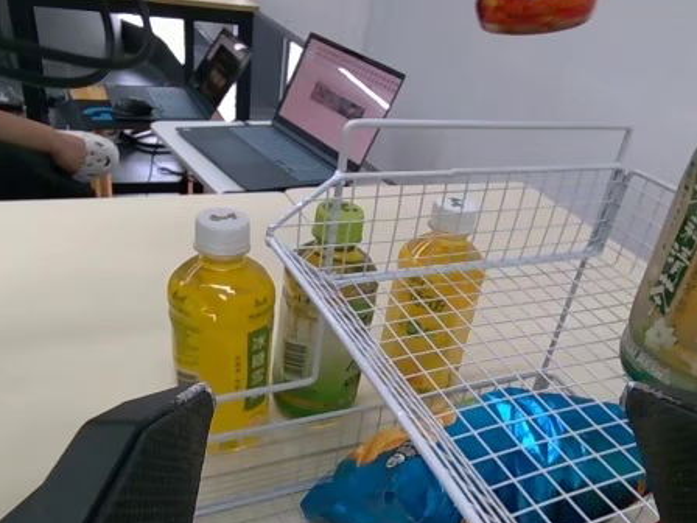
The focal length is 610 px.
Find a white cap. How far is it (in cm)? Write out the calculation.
Position in the image: (223, 234)
Endpoints: (195, 233), (249, 233)
Apparent size = 249 - 195 = 54 px
Actual size ≈ 3.1 cm
Depth = focal length × actual size / apparent size = 610 × 3.1 / 54 = 35.0 cm
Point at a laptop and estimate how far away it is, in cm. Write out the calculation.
Position in the image: (336, 86)
Endpoints: (226, 173), (379, 64)
Apparent size = √((379 - 226)² + (173 - 64)²) = 188 px
Actual size ≈ 35.9 cm
Depth = focal length × actual size / apparent size = 610 × 35.9 / 188 = 116.5 cm
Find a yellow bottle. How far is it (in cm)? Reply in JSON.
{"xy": [433, 307], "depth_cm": 42.2}
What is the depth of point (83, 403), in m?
0.450
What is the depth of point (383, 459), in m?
0.316
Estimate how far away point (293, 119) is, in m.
1.292
